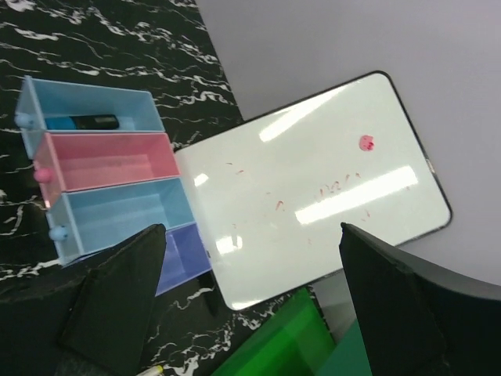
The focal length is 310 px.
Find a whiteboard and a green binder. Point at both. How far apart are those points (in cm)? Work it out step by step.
Whiteboard: at (272, 186), depth ≈ 52.3 cm
Green binder: at (293, 344), depth ≈ 60.0 cm
Difference across the image ≈ 31.3 cm
Depth difference = 60.0 - 52.3 = 7.7 cm
Straight-line distance = sqrt(difference across the image^2 + depth difference^2) = sqrt(31.3^2 + 7.7^2) = 32.2 cm
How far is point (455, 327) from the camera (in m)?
0.063
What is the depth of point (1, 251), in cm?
34.9
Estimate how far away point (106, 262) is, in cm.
9.8
